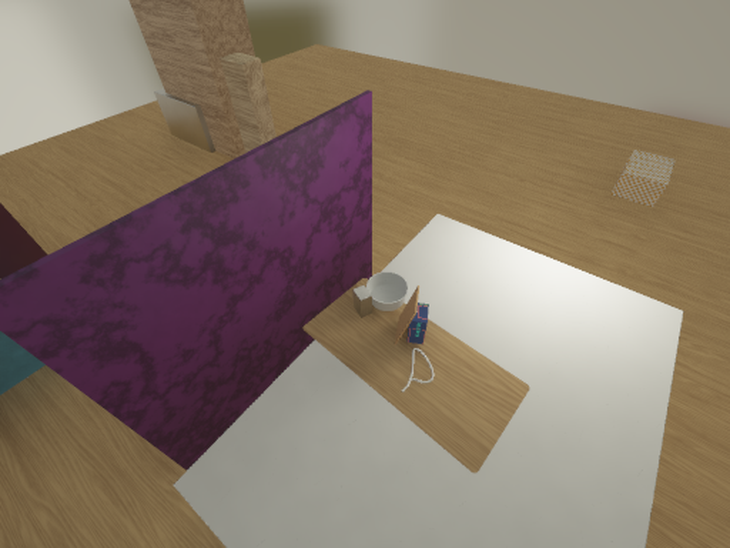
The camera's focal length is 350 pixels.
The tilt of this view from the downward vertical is 44 deg.
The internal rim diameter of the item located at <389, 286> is 116 millimetres.
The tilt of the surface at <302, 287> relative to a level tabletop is 90 deg.
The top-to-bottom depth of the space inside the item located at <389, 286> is 45 millimetres.
